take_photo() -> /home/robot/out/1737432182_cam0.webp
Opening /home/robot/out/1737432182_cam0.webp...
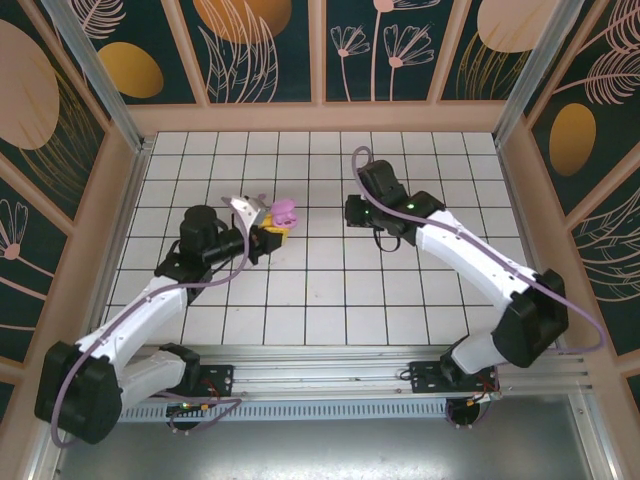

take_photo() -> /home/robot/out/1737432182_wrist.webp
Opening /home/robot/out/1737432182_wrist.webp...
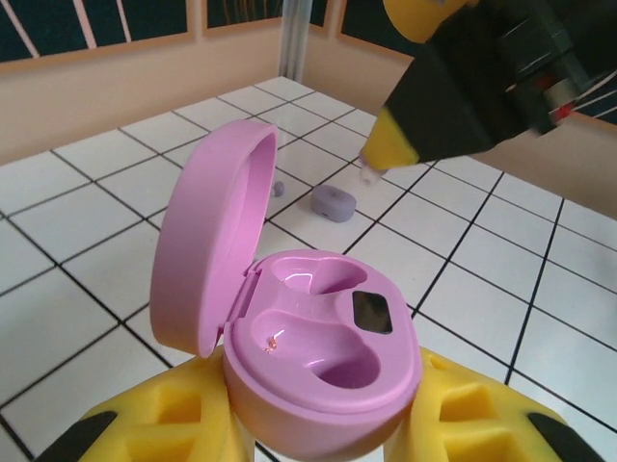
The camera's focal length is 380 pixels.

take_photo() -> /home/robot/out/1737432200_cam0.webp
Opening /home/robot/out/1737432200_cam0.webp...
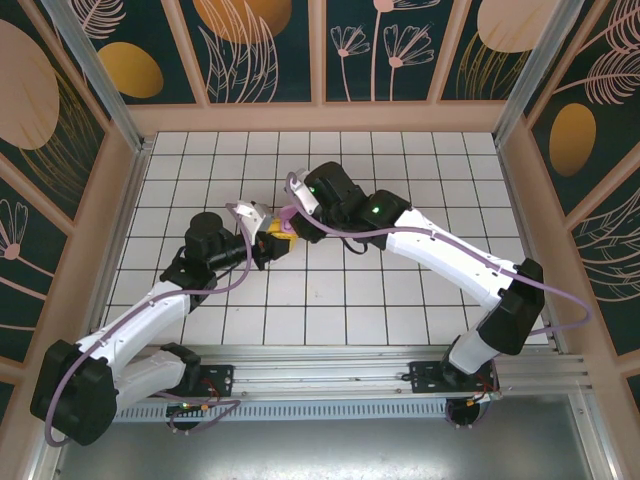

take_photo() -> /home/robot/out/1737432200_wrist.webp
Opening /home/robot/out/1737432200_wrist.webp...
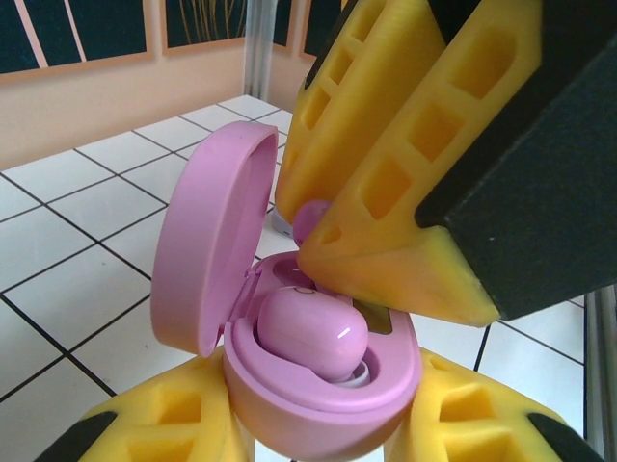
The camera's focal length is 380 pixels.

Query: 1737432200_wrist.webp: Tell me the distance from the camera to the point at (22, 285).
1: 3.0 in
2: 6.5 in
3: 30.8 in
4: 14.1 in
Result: 4
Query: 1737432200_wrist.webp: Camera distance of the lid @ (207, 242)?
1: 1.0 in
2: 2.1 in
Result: 2
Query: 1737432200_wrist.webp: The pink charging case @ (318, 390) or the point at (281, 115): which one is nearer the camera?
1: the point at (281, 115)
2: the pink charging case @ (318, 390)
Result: 2
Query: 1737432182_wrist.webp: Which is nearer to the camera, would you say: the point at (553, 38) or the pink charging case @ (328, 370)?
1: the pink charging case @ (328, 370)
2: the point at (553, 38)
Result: 1
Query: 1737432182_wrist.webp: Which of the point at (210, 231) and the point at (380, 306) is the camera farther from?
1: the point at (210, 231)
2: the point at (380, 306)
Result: 2
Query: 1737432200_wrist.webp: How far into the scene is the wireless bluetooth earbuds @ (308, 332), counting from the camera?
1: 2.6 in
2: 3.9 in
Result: 1
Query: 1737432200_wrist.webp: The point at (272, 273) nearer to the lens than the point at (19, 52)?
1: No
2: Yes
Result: 2
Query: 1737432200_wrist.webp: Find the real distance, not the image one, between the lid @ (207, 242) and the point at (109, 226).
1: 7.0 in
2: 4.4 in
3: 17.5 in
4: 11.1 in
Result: 3
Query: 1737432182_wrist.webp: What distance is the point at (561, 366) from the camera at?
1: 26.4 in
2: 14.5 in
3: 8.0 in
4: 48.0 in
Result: 2
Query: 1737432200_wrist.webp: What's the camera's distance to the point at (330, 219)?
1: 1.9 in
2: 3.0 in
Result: 2
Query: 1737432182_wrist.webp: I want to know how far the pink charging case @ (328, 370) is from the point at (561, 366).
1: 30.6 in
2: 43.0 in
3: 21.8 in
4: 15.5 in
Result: 4
